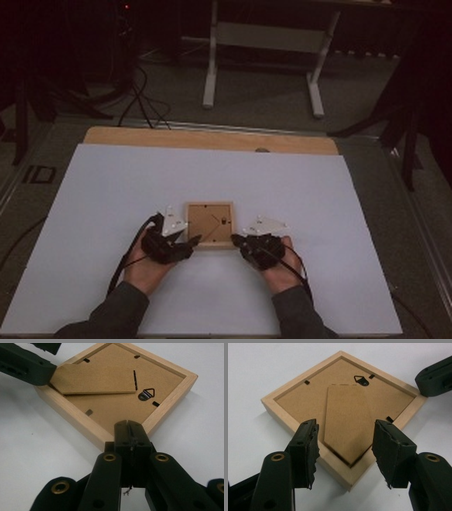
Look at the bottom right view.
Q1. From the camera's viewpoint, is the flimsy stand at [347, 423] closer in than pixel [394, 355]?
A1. yes

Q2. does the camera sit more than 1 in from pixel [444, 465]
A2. yes

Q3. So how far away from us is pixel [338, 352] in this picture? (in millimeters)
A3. 194

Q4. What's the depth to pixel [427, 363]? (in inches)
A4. 9.2

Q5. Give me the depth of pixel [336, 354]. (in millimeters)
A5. 191

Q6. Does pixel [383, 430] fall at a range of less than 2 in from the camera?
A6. no

